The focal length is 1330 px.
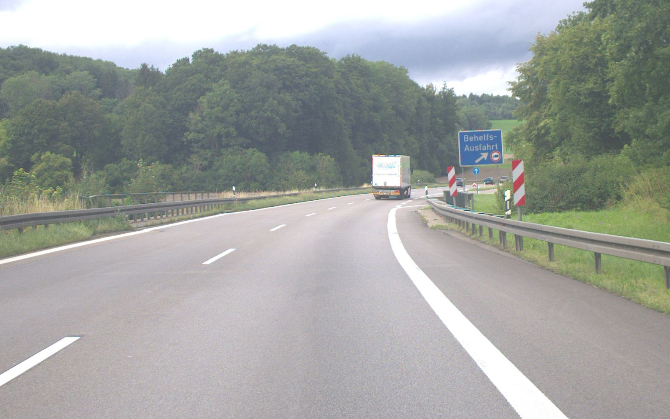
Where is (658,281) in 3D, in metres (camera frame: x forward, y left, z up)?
(19.58, -4.74, -1.04)

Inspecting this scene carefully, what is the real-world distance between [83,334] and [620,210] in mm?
32754

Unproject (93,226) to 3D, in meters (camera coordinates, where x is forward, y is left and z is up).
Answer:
(34.96, 6.35, -0.45)

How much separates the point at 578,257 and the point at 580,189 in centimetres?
2210

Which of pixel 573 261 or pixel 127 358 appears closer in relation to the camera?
pixel 127 358

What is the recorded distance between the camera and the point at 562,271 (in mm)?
23452

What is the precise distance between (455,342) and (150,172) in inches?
2209

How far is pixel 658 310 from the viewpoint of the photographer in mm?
16058

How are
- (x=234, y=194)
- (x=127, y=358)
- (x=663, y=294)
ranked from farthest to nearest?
(x=234, y=194) > (x=663, y=294) > (x=127, y=358)

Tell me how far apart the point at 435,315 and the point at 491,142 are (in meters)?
61.1

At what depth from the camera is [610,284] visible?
1928cm

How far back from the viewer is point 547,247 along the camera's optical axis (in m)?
30.2

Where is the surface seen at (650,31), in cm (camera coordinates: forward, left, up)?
(2852, -675, 377)

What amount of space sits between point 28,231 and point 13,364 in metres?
18.7

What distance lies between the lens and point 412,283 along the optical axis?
2061 cm

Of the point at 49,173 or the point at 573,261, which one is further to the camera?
the point at 49,173

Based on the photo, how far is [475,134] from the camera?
76.1m

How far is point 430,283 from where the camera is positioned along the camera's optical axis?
2057 centimetres

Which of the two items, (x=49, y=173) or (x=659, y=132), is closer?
(x=659, y=132)

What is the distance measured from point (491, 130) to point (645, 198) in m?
31.3

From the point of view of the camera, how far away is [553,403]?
30.9 feet

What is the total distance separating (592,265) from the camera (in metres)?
23.0

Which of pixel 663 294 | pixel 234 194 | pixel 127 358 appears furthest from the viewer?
pixel 234 194
